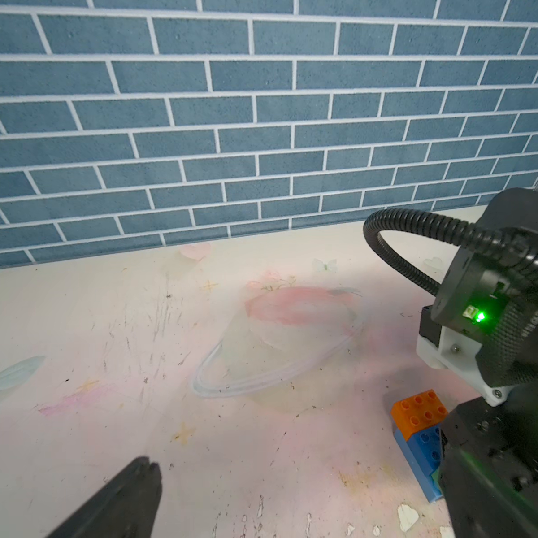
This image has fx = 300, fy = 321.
Prompt: how far ahead along the gripper direction is the orange brick
Use cm. Tell me briefly.
Response: 15.2 cm along the approach axis.

Prompt: Do we move right or left to line up with the orange brick? Tell me briefly.
Response: The orange brick? right.

